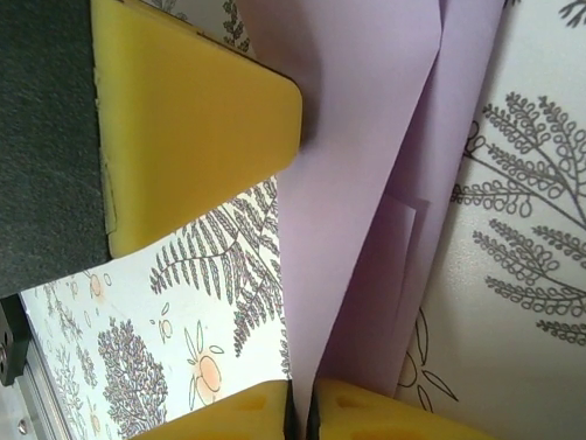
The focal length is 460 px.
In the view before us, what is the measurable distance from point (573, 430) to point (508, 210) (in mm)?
33

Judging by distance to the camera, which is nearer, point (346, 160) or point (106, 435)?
point (346, 160)

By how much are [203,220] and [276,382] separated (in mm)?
54

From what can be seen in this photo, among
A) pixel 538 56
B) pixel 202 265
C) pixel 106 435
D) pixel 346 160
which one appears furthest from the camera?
pixel 106 435

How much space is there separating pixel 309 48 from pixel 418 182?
0.035 m

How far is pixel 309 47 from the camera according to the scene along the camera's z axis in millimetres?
89

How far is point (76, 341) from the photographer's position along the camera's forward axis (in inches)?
8.46

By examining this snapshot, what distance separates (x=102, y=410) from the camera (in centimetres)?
20.3

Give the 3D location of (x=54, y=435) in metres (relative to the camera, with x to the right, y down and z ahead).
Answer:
(-0.145, 0.131, 0.274)

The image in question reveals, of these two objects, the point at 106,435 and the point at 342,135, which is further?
the point at 106,435

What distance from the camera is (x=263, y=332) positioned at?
0.368ft

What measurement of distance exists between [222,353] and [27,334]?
8.30 inches

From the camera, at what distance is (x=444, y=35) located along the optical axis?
0.069 metres

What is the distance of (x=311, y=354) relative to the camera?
9.3 cm

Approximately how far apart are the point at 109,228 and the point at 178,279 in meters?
0.077

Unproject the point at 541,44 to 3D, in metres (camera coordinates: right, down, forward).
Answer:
(0.034, -0.024, 0.061)

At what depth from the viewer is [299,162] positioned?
0.300ft

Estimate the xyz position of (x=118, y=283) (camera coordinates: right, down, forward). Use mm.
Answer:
(-66, 24, 171)

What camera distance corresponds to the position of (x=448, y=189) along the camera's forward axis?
0.237ft

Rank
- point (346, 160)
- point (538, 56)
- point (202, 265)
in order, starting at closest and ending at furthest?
point (538, 56) → point (346, 160) → point (202, 265)

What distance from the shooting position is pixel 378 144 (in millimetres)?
79

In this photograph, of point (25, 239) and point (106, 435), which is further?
point (106, 435)
